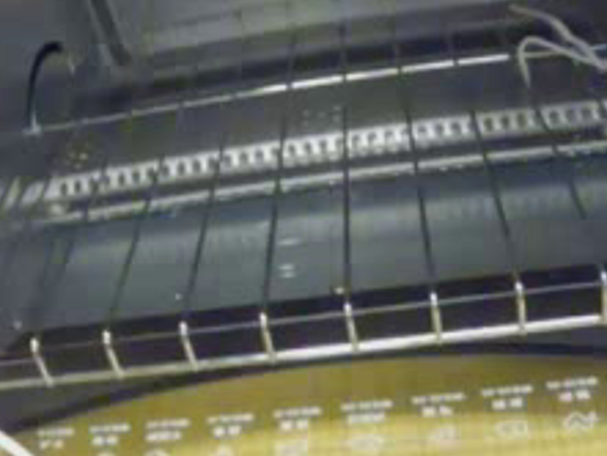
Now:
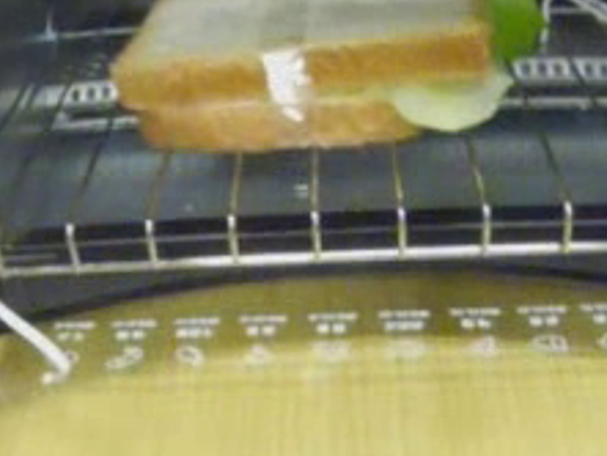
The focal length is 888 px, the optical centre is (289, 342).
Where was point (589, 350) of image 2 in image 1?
[562, 427]
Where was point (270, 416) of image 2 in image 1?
out of view
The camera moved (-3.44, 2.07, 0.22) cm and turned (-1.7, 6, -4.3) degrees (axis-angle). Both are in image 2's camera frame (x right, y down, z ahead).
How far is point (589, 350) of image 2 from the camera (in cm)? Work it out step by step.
Match in image 1: (562, 427)
Lens distortion: too large to triangulate
Estimated depth ≈ 25.7 cm
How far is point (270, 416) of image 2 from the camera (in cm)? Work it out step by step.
Match in image 1: out of view, so can't triangulate
Estimated depth ≈ 24.9 cm
